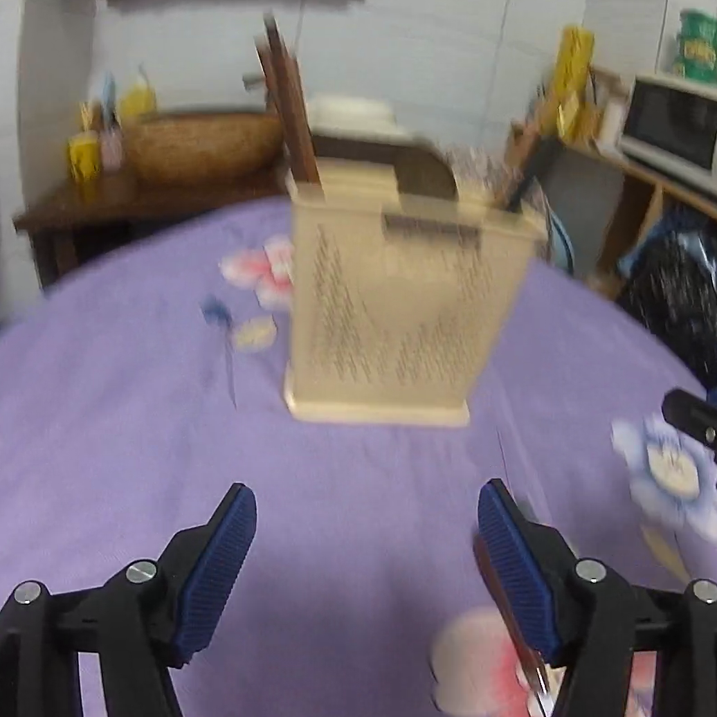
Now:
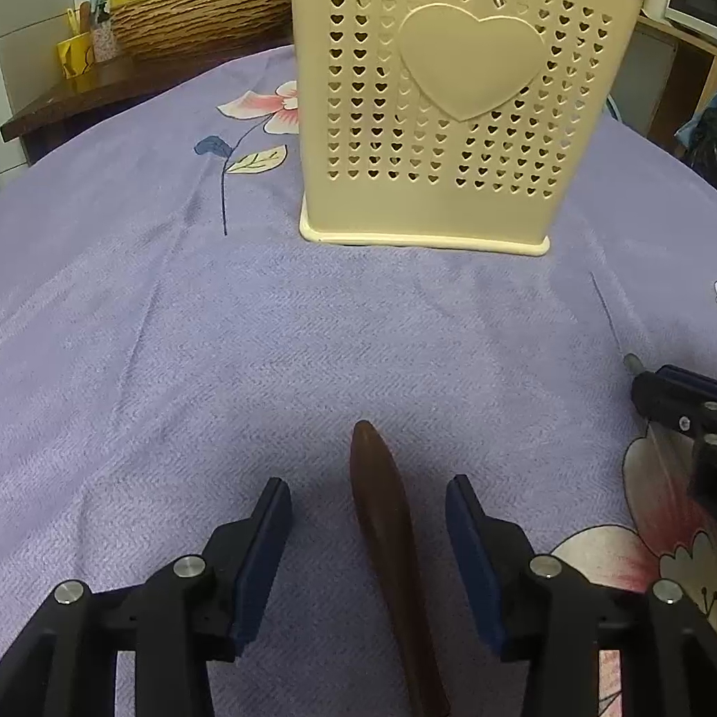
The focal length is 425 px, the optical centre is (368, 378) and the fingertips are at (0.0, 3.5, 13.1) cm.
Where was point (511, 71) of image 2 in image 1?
[434, 306]
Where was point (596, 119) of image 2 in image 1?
[497, 328]
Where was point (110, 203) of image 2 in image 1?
[139, 355]
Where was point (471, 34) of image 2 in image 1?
[409, 282]
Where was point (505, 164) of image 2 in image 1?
[431, 364]
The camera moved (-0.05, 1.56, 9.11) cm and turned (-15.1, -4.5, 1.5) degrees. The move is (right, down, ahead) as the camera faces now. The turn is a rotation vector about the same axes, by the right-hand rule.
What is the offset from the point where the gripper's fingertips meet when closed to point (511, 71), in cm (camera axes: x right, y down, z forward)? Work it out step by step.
Match in image 1: (434, 306)
Lens distortion: too large to triangulate
Depth by eye: about 12.6 cm
Right of the camera: about 5.5 cm
Down from the camera: about -11.9 cm
Offset = (right, down, depth) - fingertips = (5.5, -11.9, 12.6) - (0.0, 3.5, 13.1) = (5.5, -15.4, -0.5) cm
Between the fingers? no
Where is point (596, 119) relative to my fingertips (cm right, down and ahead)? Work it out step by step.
Match in image 1: (497, 328)
Lens distortion: too large to triangulate
Depth by eye: about 14.1 cm
Right of the camera: about 10.0 cm
Down from the camera: about -11.4 cm
Offset = (right, down, depth) - fingertips = (10.0, -11.4, 14.1) - (0.0, 3.5, 13.1) = (10.0, -14.9, 1.0) cm
Between the fingers? no
